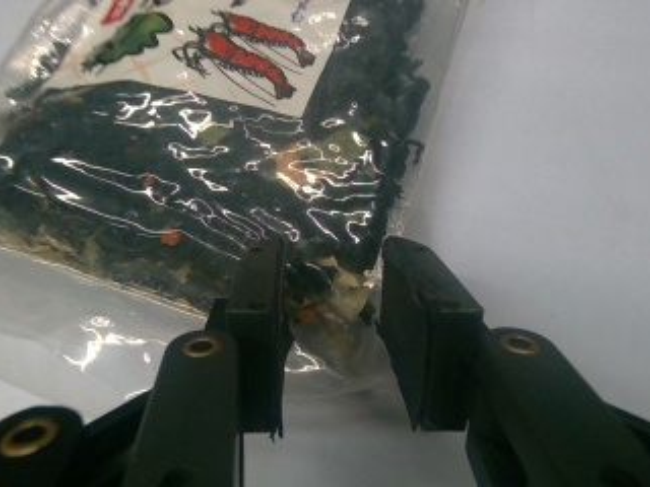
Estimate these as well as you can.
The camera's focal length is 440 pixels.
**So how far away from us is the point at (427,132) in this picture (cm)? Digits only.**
15.3

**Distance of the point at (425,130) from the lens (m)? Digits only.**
0.152

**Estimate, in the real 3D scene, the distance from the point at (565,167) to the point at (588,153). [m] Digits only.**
0.010

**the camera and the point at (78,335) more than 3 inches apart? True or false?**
true

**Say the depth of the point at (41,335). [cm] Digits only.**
10.9

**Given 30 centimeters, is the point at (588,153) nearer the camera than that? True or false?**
true

